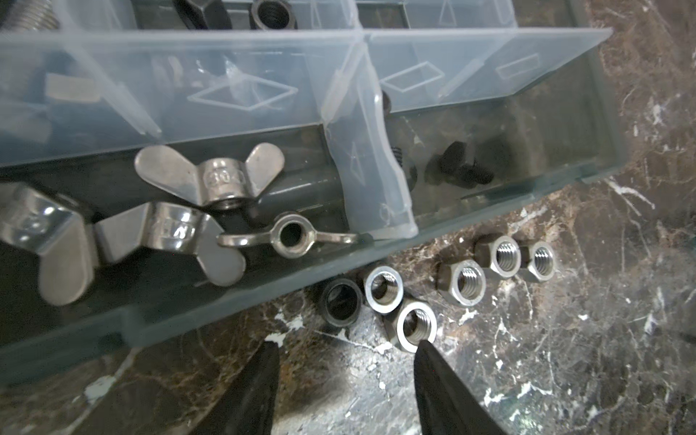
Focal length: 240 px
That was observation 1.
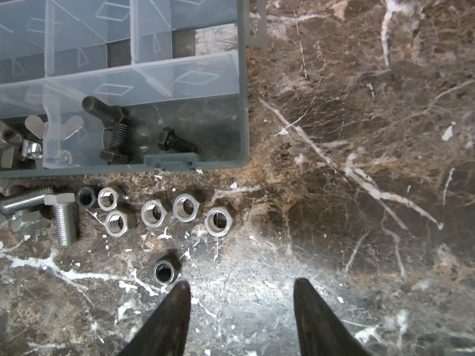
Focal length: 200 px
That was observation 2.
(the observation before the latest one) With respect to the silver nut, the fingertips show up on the left side of the frame.
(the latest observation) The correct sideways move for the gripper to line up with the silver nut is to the left.
